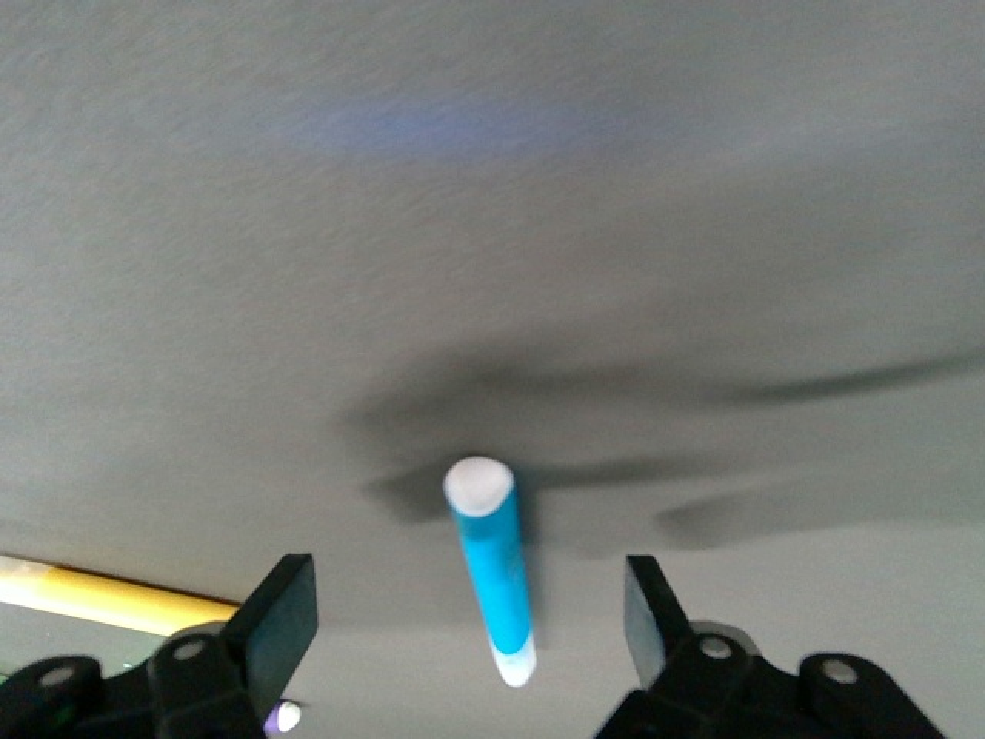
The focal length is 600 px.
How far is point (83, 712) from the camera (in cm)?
9.9
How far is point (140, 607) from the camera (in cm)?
22.3
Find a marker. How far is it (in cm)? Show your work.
Pixel: (494, 568)
Endpoints: (471, 578), (526, 562)
Apparent size = sqrt((526 - 471)^2 + (578 - 562)^2) = 57 px
True size: about 1.5 cm
Depth = focal length * true size / apparent size = 600 * 1.5 / 57 = 15.8 cm
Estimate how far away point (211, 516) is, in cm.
17.8
